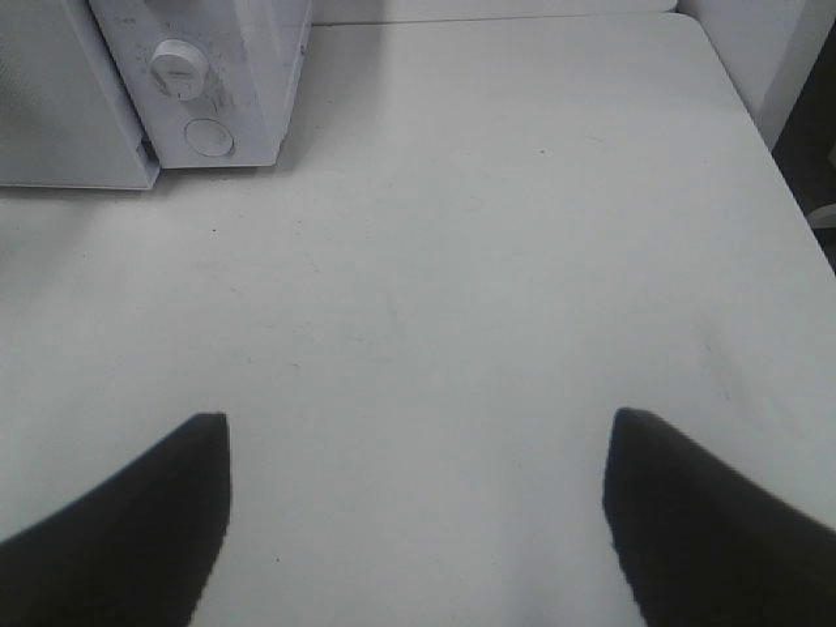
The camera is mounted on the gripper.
TCP to the round button at x=207, y=136, side/vertical/depth components?
(a) 15.2 cm right, 0.2 cm up and 40.9 cm forward
(b) 15.2 cm left, 0.2 cm up and 40.9 cm forward
-> b
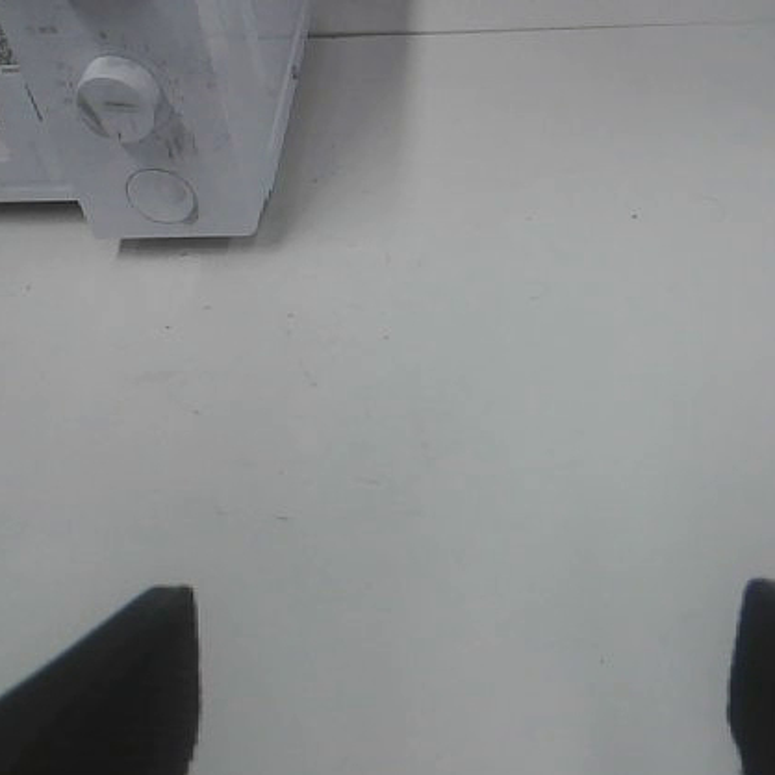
TCP to the round button at x=162, y=195, side/vertical/depth components?
(a) 15.4 cm right, 0.1 cm up and 40.9 cm forward
(b) 15.4 cm left, 0.1 cm up and 40.9 cm forward
-> b
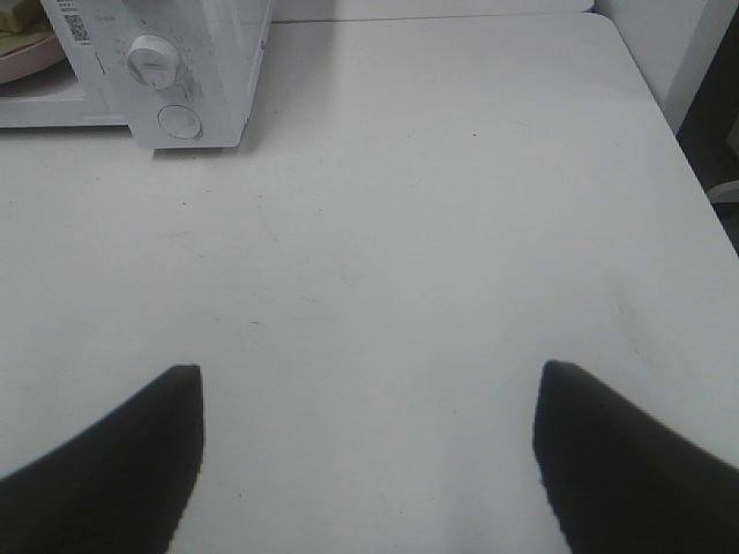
TCP to the round button at x=178, y=121, side/vertical/depth components?
(a) 15.6 cm right, 0.1 cm up and 40.9 cm forward
(b) 15.6 cm left, 0.1 cm up and 40.9 cm forward
-> b
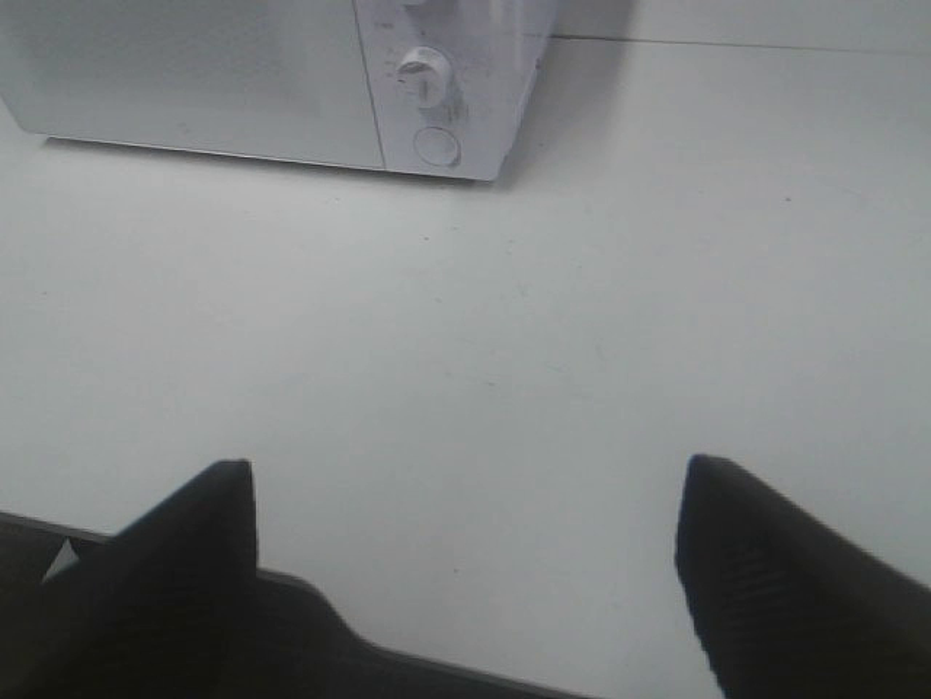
TCP to the power knob at x=425, y=72, side/vertical/depth components?
(a) 1.8 cm left, 5.4 cm down and 41.0 cm forward
(b) 1.8 cm left, 5.4 cm up and 41.0 cm forward
-> b
